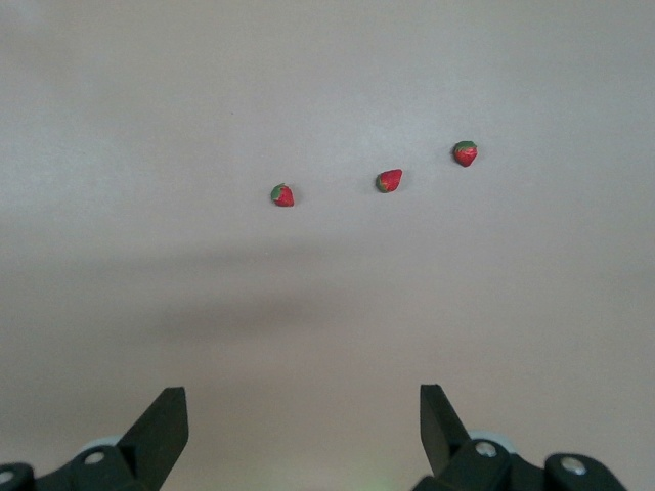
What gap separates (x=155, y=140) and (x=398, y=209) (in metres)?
0.39

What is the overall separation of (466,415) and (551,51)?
58.4 centimetres

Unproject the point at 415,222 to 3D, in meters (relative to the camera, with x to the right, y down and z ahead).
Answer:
(0.131, -0.038, 0.612)

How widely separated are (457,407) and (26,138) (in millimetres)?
809

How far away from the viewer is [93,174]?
0.61m

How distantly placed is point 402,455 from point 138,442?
66.7cm

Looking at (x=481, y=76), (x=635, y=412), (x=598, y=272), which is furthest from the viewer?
(x=635, y=412)

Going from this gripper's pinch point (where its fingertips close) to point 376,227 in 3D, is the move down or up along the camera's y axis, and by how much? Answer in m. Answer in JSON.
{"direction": "up", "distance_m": 0.090}

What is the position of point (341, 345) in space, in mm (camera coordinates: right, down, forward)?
(18, 160, 648)

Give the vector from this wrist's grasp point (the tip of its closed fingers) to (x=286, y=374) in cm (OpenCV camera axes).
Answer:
(-6.2, 15.3, 49.4)

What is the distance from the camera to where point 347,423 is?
67.1 centimetres

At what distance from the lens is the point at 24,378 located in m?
0.66

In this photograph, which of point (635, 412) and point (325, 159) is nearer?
point (325, 159)

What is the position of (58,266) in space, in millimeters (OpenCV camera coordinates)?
(-436, 31, 631)

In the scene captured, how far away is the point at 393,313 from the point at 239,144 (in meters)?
0.35

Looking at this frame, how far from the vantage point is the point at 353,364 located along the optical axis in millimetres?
653

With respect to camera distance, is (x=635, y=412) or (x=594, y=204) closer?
(x=594, y=204)

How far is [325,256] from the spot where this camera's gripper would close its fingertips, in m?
0.46

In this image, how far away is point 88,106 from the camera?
0.59 metres

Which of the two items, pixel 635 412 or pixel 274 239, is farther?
pixel 635 412

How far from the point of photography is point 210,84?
58.2 cm

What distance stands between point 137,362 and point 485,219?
61.1cm

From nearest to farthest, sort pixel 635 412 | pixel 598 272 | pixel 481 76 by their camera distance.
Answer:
pixel 481 76, pixel 598 272, pixel 635 412

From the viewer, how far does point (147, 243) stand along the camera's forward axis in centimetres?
62.4

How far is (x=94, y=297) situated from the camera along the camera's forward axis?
0.64 meters

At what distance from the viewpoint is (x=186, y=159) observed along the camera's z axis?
0.60 meters

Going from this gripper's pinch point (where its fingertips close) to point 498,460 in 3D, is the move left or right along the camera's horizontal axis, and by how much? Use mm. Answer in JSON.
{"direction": "right", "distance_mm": 54}
